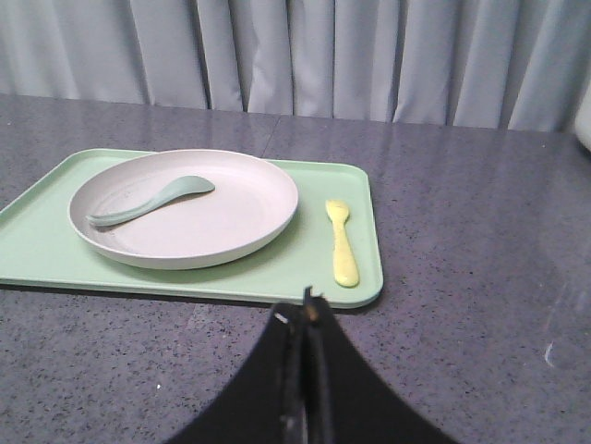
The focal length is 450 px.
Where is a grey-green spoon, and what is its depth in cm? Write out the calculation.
Position in the image: (152, 200)
Edge pixels: (90, 223), (207, 180)
Apparent size = sqrt((207 - 90)**2 + (223 - 180)**2) = 125 px
True size ~ 13.7 cm
Distance from the camera = focal length * true size / apparent size = 450 * 13.7 / 125 = 49.3 cm
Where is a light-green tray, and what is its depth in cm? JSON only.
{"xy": [37, 240], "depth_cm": 44.2}
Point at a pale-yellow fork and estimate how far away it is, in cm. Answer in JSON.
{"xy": [341, 240], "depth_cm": 44.8}
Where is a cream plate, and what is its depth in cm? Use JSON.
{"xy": [186, 206], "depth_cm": 49.6}
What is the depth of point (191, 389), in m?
0.30
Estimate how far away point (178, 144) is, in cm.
67.1
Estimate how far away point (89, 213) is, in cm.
46.0
